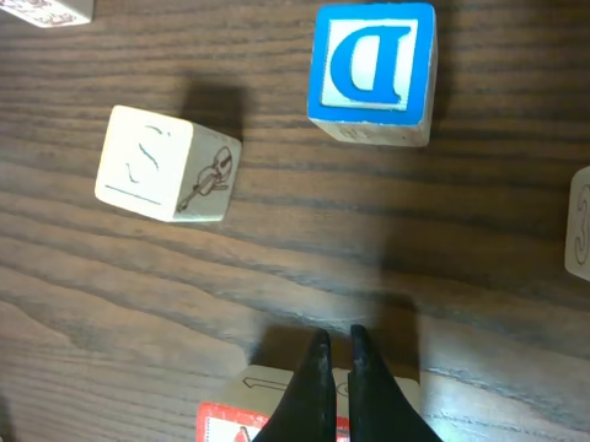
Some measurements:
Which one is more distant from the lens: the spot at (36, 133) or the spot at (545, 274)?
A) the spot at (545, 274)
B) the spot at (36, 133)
B) the spot at (36, 133)
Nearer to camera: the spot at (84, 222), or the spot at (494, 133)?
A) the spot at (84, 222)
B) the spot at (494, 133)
B) the spot at (494, 133)
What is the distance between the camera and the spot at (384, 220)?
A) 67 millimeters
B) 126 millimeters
B) 126 millimeters
